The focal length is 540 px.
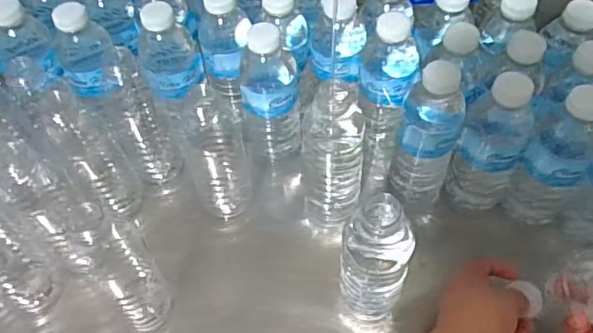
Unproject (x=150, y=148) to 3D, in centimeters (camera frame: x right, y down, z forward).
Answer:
(-16.2, -2.0, 59.6)

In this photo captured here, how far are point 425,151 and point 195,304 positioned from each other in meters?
0.29

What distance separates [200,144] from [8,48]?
0.22 meters

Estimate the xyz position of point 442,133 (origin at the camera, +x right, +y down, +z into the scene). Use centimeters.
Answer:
(13.6, -3.1, 49.8)

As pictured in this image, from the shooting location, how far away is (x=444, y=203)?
0.59 metres

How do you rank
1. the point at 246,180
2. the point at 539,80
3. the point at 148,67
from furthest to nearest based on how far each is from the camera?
the point at 246,180
the point at 148,67
the point at 539,80

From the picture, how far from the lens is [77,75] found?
0.56 meters

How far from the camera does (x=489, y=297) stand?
42.7cm

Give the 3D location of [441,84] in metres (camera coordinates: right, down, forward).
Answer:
(0.124, -0.070, 0.461)

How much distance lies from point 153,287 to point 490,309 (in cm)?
32.0

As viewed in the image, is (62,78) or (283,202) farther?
(283,202)

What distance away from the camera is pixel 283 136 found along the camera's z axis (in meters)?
0.59

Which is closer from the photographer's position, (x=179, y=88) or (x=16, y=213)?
(x=16, y=213)

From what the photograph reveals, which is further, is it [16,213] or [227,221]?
[227,221]

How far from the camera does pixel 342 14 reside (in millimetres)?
521

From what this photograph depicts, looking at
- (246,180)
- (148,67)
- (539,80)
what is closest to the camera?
(539,80)

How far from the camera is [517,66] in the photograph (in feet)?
1.60

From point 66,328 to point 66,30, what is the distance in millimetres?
305

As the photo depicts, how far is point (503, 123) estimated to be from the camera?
1.601ft

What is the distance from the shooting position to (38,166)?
48.2cm

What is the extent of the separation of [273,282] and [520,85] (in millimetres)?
357

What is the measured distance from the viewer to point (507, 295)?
1.442ft

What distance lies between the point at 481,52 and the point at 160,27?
1.045ft
